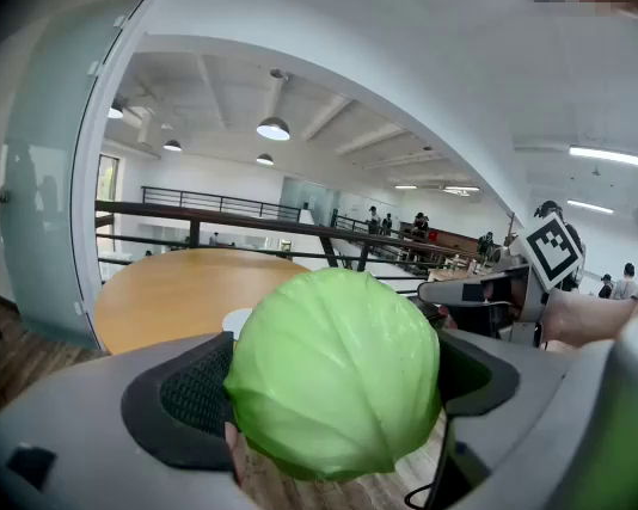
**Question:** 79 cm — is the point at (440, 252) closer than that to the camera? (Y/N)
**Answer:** N

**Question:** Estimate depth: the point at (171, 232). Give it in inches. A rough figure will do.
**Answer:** 224 in

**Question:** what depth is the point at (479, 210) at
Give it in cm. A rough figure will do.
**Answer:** 492 cm

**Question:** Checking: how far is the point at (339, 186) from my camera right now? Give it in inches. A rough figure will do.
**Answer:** 303 in

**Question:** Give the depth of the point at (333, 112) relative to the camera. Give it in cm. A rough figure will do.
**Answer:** 386 cm

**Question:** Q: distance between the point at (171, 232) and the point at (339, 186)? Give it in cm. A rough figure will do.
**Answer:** 711 cm

